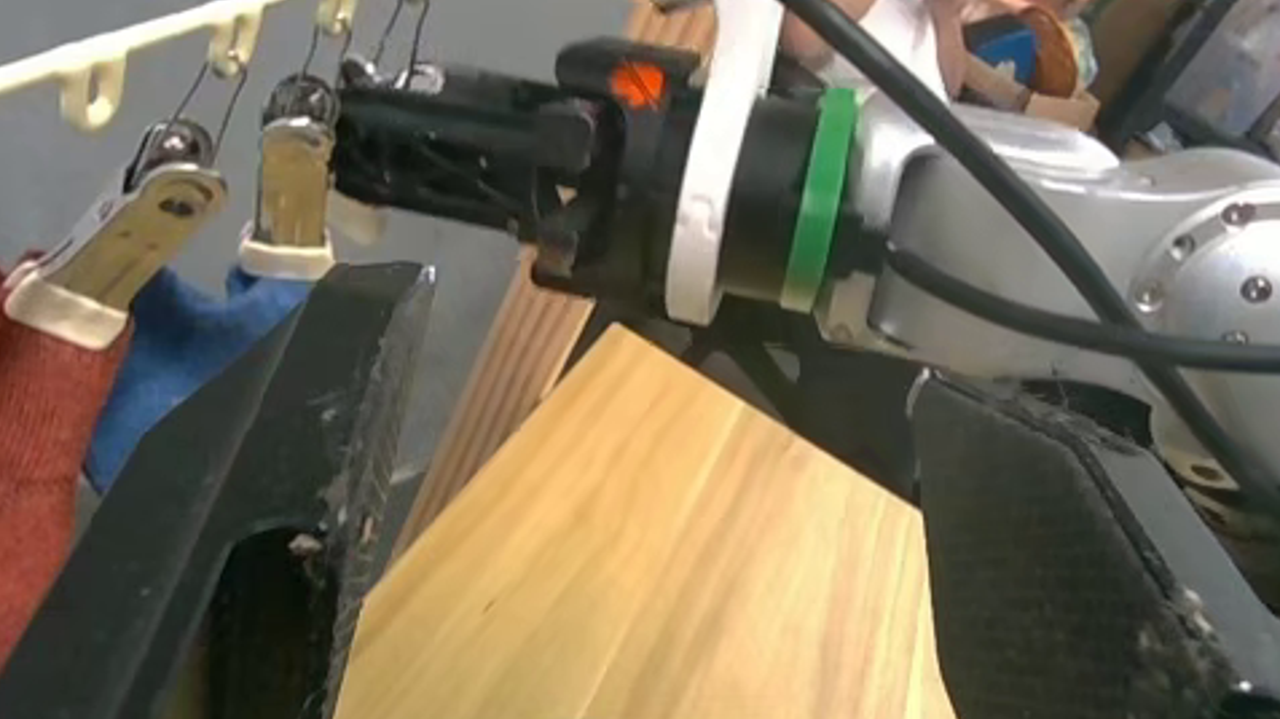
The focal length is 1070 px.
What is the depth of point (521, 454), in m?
0.602
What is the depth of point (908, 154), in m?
0.226
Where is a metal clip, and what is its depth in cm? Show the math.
Position in the image: (288, 248)
Edge pixels: (284, 278), (292, 76)
Span in the image = sqrt((292 - 284)^2 + (278 - 76)^2) = 202 px
Real span ≈ 4.2 cm
Distance = focal length * real span / span in the image = 1070 * 4.2 / 202 = 22.2 cm
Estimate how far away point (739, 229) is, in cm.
22.8
